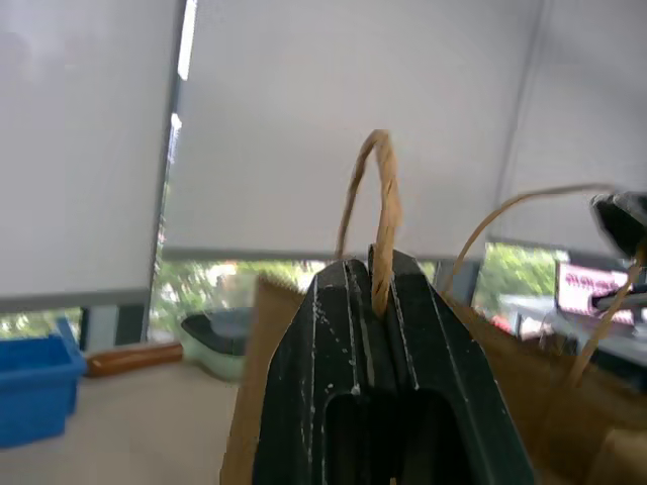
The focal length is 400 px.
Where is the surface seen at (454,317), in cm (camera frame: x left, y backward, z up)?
(-2.1, -6.7, -1.3)

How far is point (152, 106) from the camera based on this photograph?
0.712 m

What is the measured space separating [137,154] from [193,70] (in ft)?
0.688

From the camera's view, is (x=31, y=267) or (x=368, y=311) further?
(x=31, y=267)

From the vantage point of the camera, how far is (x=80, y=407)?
43.3cm

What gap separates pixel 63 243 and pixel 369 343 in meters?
0.745

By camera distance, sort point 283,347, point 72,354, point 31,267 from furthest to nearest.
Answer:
point 31,267, point 72,354, point 283,347

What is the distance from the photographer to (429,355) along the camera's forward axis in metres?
0.060

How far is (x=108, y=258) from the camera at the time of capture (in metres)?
0.712

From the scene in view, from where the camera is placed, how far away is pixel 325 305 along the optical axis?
2.68 inches

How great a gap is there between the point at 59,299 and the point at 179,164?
1.078ft

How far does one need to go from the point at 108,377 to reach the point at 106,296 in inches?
10.08

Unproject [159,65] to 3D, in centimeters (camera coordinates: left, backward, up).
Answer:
(30.0, -70.7, 31.8)

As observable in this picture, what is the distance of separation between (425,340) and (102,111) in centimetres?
75.7

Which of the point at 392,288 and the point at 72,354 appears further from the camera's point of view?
the point at 72,354

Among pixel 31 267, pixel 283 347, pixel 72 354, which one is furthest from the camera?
pixel 31 267

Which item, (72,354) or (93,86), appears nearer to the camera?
(72,354)

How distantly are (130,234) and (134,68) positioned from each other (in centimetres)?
29.4

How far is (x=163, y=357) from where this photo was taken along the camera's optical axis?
1.783ft

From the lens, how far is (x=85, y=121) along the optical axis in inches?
25.62

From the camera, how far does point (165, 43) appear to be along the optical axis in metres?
0.708

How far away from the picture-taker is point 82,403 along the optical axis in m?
0.439

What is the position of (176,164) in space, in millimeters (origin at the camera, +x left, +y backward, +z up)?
(301, -795, 157)
